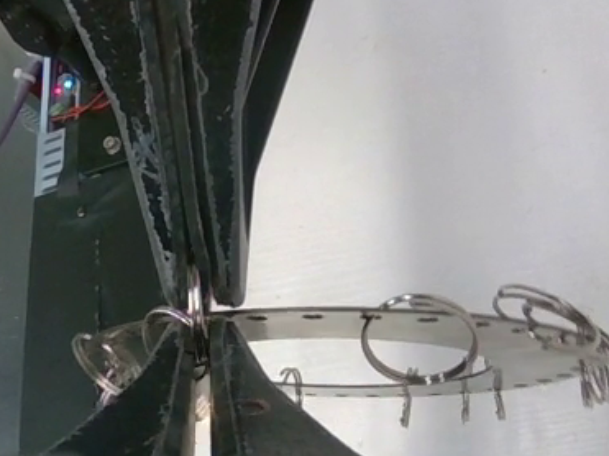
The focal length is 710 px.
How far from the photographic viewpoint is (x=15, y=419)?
474 mm

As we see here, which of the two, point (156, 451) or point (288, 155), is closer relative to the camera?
point (156, 451)

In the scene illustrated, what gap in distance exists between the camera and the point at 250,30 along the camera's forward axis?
0.12 m

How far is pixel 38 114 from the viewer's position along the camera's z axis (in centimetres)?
57.7

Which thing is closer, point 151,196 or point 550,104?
point 151,196

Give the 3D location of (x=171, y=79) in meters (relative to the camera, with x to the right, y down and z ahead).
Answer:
(-0.023, -0.026, 0.121)

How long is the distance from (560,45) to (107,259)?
1.052 ft

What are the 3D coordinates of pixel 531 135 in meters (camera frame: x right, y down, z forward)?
(0.126, -0.052, 0.423)

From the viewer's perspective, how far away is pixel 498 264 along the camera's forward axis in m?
0.40

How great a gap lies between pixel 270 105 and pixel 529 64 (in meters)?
0.32

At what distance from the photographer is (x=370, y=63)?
1.573 ft

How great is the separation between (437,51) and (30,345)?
34.4cm

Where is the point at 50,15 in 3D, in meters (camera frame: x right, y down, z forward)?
(-0.185, -0.155, 0.500)

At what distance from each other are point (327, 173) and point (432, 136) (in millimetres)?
67

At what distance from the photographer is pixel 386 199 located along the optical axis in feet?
1.44

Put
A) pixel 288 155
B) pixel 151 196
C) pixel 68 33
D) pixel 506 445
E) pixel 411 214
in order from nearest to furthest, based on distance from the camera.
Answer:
pixel 151 196 < pixel 506 445 < pixel 411 214 < pixel 288 155 < pixel 68 33

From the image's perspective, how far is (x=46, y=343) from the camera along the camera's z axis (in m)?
0.49

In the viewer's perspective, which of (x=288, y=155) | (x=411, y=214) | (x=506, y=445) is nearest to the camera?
(x=506, y=445)

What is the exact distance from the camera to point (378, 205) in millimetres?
440

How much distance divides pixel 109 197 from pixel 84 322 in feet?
0.31

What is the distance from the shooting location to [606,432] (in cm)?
35.6

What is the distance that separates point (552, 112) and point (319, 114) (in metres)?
0.14

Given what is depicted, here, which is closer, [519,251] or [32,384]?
[519,251]
